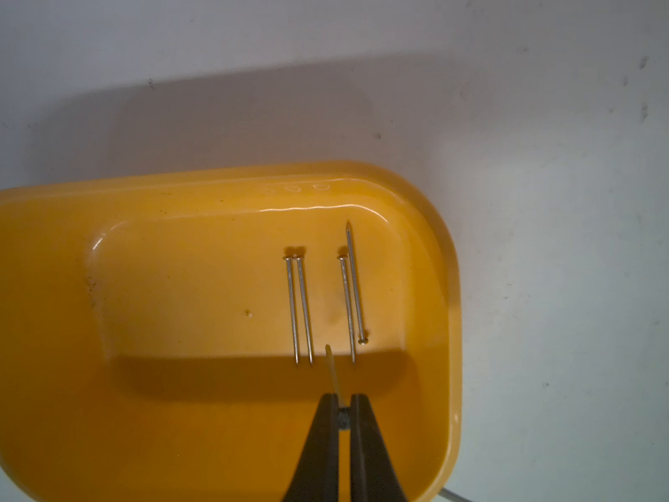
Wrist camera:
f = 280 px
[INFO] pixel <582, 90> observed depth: 6.2 inches
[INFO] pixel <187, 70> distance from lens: 7.0 inches
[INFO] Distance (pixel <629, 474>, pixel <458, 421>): 6.8 inches
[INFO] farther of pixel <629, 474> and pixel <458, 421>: pixel <629, 474>
